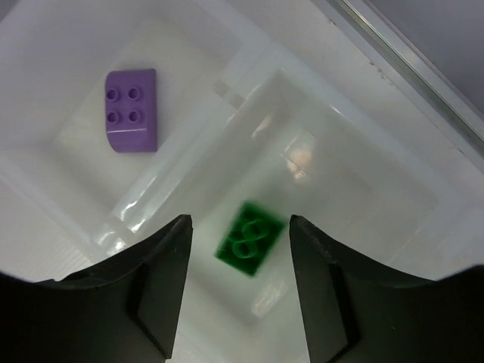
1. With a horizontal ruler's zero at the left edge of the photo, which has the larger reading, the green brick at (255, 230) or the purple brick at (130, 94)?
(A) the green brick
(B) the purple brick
A
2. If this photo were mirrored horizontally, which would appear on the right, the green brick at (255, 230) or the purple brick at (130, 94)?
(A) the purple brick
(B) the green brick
A
